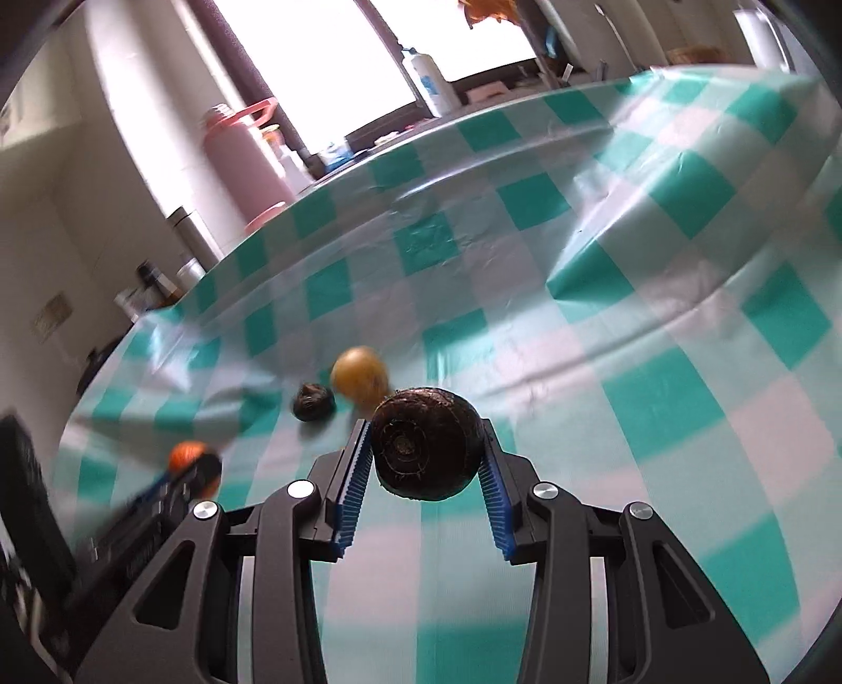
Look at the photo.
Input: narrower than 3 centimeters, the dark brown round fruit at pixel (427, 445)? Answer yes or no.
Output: no
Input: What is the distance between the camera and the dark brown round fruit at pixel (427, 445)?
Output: 10.4 centimeters
